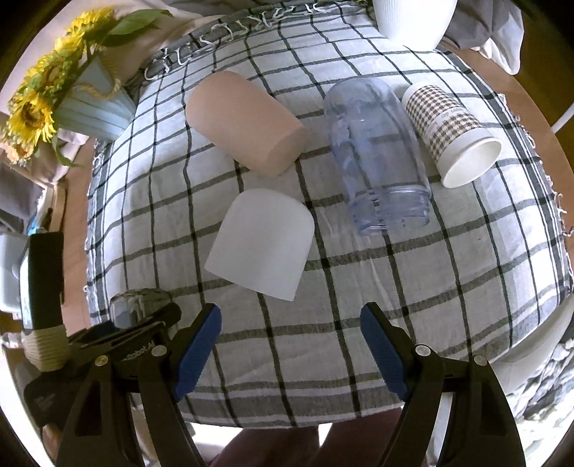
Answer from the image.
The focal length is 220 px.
Could a parallel gripper set to 30 millimetres close around the white cup at (x=260, y=250)? Write 1 for yes and 0 for no.
0
Measure the straight-line distance from the patterned paper cup at (x=463, y=149) to the white cup at (x=260, y=250). Answer in millimeters. Just the number.
161
Say the depth of the white cup at (x=260, y=250). Answer in millimeters. Just the number.
129
Depth reading at the patterned paper cup at (x=463, y=149) in millimeters? Just the number.
112
